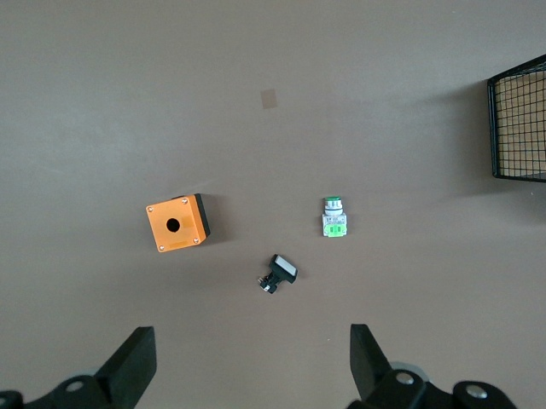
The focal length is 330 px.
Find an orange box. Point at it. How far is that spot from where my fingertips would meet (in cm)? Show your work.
Where the fingertips would meet: pixel (254, 333), depth ~ 16.4 cm
Orange box: pixel (177, 219), depth ~ 51.2 cm
Forward = object depth - fingertip depth = 51.2 - 16.4 = 34.8 cm
Right of the fingertips ~ -14.3 cm
Down from the fingertips ~ -4.5 cm
Total distance = sqrt(forward**2 + right**2 + down**2) = sqrt(34.8**2 + (-14.3)**2 + (-4.5)**2) = 37.9 cm
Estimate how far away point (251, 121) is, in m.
0.544
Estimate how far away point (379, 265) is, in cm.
56.9
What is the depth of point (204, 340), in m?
0.613
